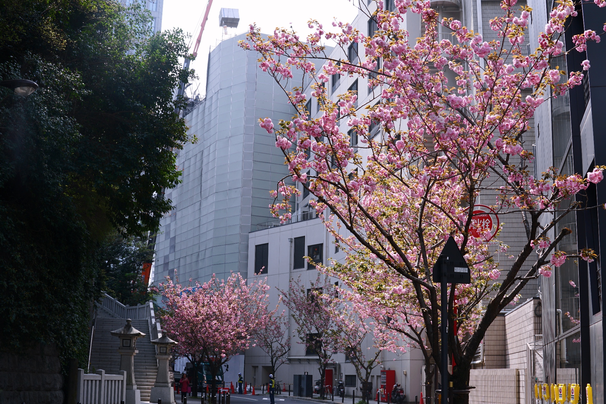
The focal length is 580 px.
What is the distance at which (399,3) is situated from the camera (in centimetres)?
1019

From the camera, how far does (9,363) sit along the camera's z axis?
1257cm

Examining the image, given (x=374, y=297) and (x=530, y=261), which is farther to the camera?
(x=530, y=261)

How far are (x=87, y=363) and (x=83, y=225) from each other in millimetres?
6912

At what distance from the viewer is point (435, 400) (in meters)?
14.4

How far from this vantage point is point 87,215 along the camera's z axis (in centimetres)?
1697

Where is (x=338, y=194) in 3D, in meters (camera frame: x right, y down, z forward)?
(1.00, -0.21, 16.28)

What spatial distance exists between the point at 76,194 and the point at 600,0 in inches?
536

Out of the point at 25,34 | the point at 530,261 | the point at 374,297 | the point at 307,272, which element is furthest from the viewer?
the point at 307,272

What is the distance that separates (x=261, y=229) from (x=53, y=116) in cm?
4882

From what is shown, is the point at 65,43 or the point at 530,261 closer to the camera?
the point at 65,43

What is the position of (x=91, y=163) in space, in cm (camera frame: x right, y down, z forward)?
(-538, -97, 1471)

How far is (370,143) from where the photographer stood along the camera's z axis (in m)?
9.79

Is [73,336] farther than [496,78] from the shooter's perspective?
Yes

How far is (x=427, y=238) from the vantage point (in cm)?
1653

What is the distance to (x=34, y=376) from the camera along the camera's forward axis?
1320cm

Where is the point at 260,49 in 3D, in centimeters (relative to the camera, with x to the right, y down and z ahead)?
(-74, -265, 1009)

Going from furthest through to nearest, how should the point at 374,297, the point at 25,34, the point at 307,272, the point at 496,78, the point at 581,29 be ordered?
the point at 307,272, the point at 374,297, the point at 25,34, the point at 581,29, the point at 496,78

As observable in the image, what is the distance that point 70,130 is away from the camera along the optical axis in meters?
13.4

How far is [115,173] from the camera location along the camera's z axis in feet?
49.4

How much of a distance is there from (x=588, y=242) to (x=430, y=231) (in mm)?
6281

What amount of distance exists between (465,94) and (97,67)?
1016cm

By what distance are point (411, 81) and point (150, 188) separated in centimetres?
1017
